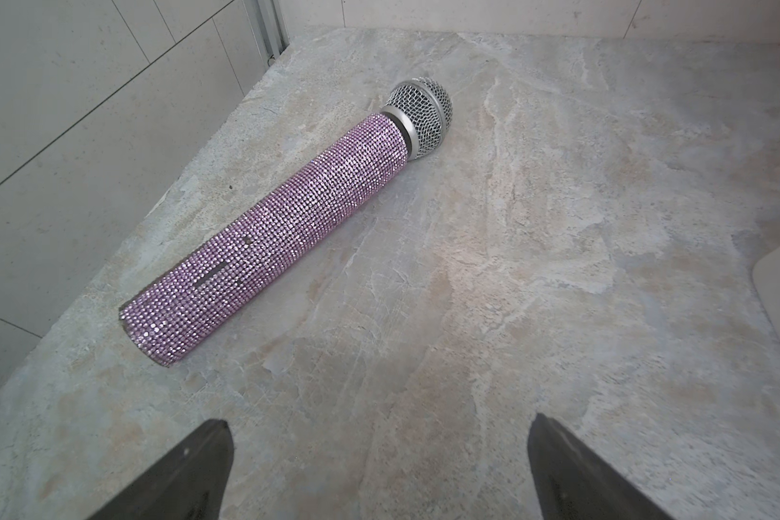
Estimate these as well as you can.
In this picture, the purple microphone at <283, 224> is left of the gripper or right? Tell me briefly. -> Compared with the jaws, the purple microphone at <283, 224> is off to the left.
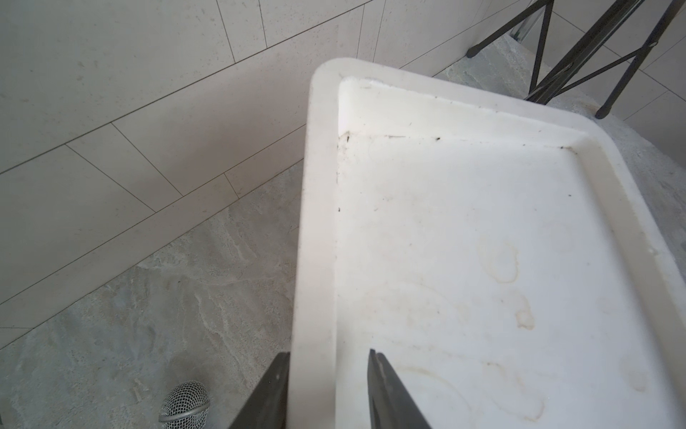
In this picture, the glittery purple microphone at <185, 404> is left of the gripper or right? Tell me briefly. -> Compared with the jaws, the glittery purple microphone at <185, 404> is off to the left.
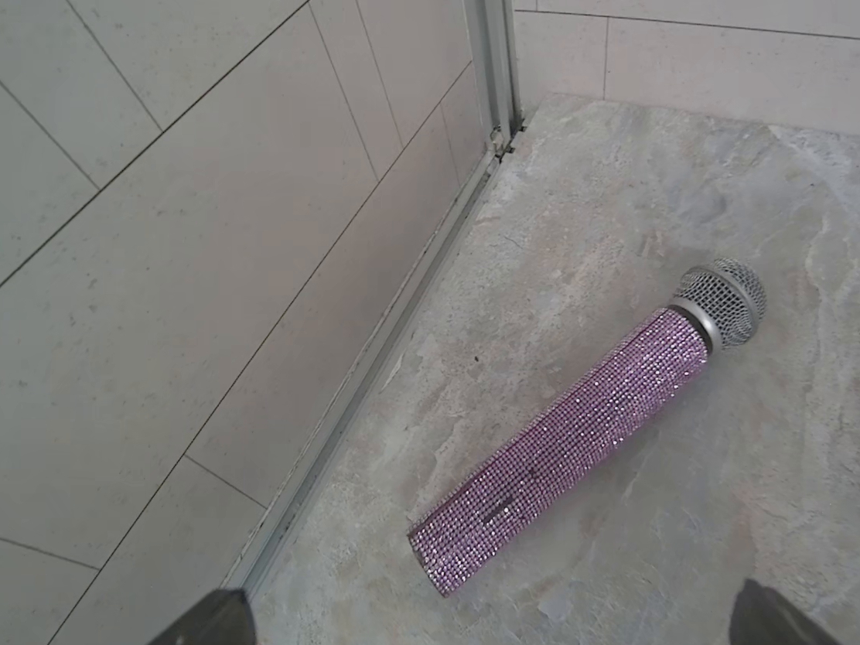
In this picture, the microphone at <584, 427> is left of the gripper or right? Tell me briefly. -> Compared with the jaws, the microphone at <584, 427> is off to the right.
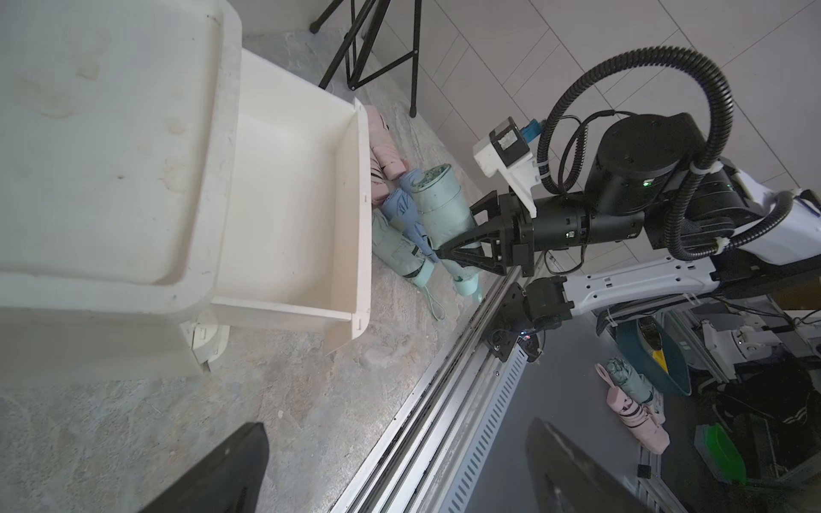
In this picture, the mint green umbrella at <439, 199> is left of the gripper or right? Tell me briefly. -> Compared with the jaws, the mint green umbrella at <439, 199> is off to the right.
